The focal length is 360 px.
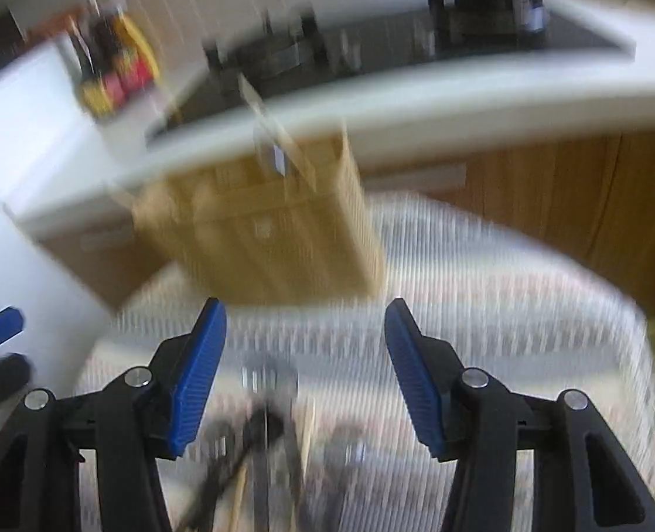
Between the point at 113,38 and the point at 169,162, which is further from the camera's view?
the point at 113,38

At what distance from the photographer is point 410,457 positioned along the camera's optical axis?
242 mm

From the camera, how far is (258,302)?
0.356 meters

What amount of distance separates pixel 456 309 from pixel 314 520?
8.35 inches

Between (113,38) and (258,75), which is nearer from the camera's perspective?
(258,75)

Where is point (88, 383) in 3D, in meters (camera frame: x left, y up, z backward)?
(0.300, -0.162, -0.372)

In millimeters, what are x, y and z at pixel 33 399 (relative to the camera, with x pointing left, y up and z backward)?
(70, -36, -62)

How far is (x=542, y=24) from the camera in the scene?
0.393 metres

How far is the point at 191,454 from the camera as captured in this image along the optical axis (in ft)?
0.946

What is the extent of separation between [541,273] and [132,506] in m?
0.336

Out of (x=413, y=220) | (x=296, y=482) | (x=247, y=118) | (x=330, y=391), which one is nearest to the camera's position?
(x=296, y=482)

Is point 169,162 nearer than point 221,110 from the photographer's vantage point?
Yes

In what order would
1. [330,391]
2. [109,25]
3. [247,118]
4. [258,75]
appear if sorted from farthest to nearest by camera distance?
[109,25]
[258,75]
[247,118]
[330,391]

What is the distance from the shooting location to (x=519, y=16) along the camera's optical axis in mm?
405

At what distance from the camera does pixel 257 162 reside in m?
0.296

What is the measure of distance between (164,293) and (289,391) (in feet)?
0.741

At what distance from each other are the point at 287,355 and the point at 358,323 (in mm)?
72

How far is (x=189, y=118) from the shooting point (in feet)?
1.607

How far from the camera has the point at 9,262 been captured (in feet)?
1.614

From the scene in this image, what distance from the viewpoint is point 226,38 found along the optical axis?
780 mm

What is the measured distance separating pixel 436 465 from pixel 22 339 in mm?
722

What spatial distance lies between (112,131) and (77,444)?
73.8 centimetres

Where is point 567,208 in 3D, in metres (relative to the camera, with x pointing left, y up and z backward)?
(-0.343, 0.070, -0.425)
